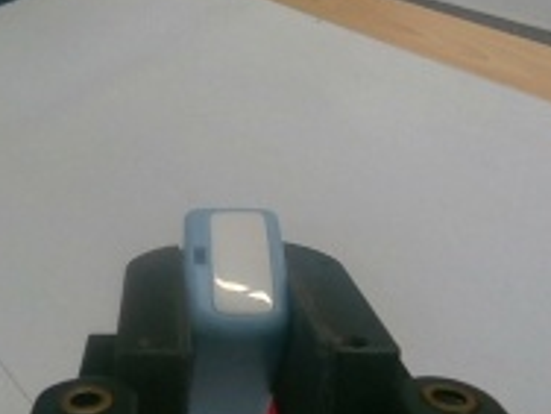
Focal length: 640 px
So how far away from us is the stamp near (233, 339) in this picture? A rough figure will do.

Approximately 9 cm.

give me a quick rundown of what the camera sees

Two black gripper fingers are holding a light-blue object with a shiny whitish panel on it. Behind it is a plain pale grey surface, mostly empty. A strip of light wood runs across the top right corner.

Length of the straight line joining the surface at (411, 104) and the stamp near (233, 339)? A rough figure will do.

Straight line: 30 cm.

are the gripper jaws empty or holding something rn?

They're holding a light-blue object between them.

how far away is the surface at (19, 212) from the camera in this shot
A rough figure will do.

About 29 cm.

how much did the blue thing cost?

Can't tell from the photo.

